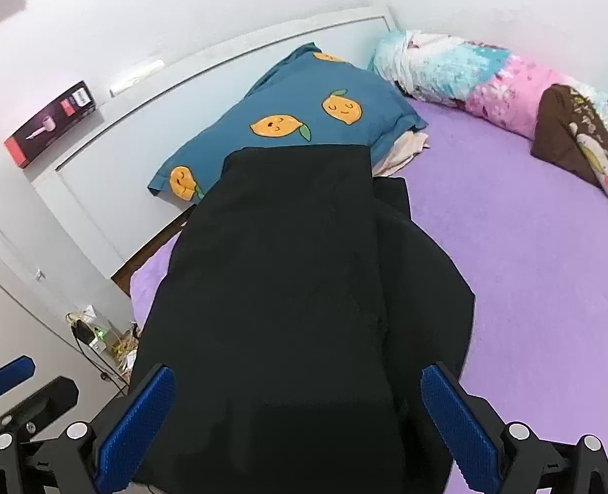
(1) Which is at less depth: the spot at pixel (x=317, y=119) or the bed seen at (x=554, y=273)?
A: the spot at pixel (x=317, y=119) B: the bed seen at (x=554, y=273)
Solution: B
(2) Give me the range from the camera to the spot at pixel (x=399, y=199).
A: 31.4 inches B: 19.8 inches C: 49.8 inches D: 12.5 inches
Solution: D
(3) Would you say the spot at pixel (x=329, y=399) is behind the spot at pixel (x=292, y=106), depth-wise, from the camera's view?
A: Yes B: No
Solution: B
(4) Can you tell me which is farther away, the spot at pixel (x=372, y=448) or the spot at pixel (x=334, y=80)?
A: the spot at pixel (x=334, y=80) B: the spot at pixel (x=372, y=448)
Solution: A
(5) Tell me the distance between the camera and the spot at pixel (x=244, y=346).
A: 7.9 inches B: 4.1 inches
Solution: A
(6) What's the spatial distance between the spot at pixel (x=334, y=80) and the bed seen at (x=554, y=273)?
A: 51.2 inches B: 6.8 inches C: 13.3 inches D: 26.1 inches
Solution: D
